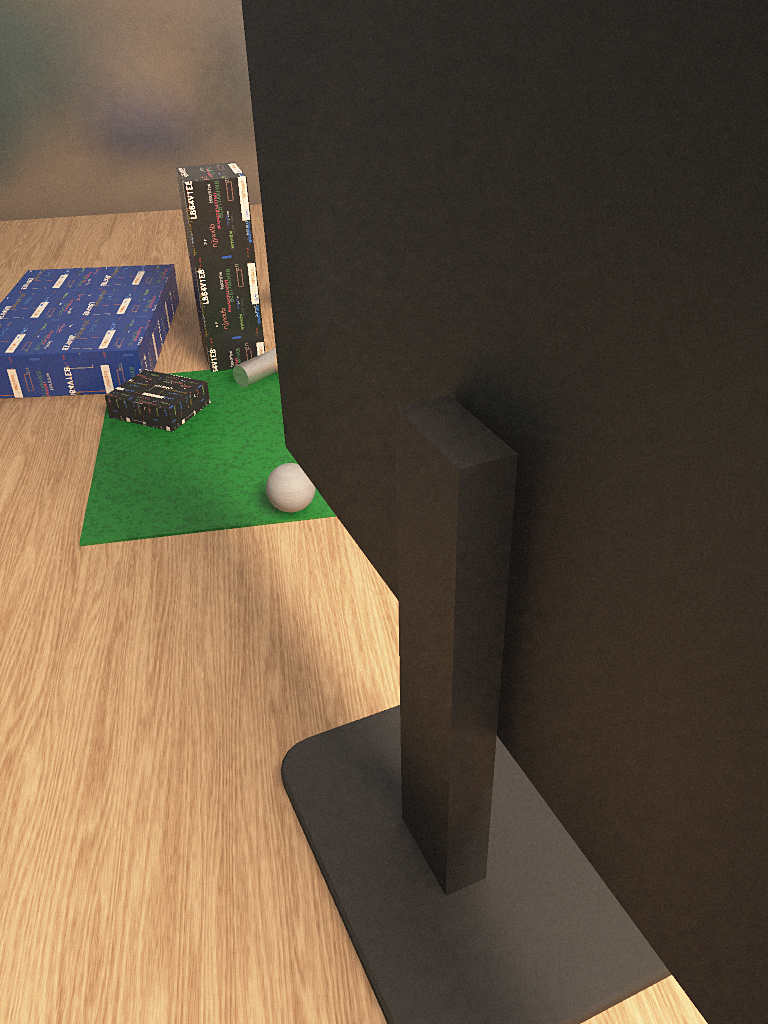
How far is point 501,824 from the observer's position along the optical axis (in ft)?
1.654

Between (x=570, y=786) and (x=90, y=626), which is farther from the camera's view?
(x=90, y=626)

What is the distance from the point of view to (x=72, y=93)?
151.6cm

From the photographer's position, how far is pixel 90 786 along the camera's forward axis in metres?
0.545

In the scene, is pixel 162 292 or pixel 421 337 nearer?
pixel 421 337

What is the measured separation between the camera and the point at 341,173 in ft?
1.366

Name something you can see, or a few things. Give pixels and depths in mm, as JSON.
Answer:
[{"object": "box", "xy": [84, 328], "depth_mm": 1024}]

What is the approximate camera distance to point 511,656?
37.8cm

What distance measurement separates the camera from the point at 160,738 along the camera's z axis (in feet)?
1.891

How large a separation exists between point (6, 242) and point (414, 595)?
138.9 cm

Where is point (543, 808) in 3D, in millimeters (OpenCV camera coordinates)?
(94, 175, 513)

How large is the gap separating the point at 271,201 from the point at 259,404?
450 mm

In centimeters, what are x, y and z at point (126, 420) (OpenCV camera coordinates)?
(-27.9, -9.9, 93.9)

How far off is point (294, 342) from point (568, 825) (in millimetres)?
338

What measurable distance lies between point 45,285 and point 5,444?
336 millimetres

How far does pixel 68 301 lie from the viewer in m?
1.099

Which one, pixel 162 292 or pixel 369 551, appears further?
pixel 162 292

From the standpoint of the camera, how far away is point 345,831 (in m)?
0.503
